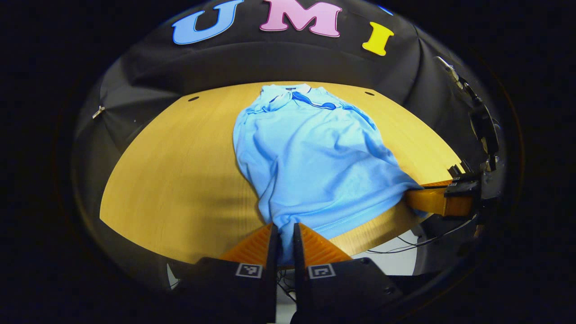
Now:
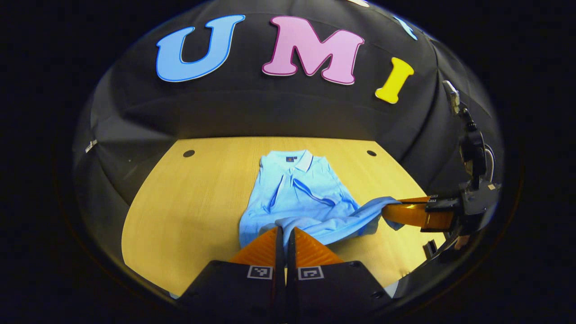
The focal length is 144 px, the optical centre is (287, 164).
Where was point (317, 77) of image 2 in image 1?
[306, 31]
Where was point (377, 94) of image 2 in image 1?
[364, 47]
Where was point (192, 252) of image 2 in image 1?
[182, 157]
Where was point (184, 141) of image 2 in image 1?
[188, 95]
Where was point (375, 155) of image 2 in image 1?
[373, 94]
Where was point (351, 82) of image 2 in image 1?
[337, 35]
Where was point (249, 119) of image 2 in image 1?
[250, 66]
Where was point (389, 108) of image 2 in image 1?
[379, 59]
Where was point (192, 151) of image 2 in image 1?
[196, 97]
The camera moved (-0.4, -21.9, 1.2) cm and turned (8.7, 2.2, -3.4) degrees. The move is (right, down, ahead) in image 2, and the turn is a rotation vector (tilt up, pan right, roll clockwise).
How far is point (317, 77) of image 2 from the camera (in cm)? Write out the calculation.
Match in image 1: (306, 31)
Lens distortion: too large to triangulate
Depth by eye ≈ 41.0 cm
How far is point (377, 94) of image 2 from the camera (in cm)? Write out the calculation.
Match in image 1: (364, 47)
Lens distortion: too large to triangulate
Depth by eye ≈ 46.3 cm
